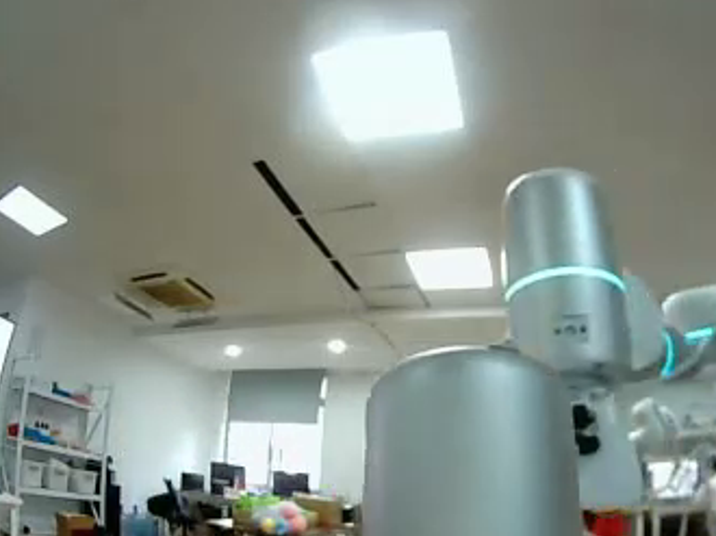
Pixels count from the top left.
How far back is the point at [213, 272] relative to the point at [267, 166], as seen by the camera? 1.24 metres
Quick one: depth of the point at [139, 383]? 5.02 metres
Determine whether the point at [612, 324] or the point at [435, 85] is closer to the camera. the point at [612, 324]
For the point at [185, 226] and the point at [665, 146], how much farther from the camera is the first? 1.22 metres
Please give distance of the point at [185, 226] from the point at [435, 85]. 2.10 metres
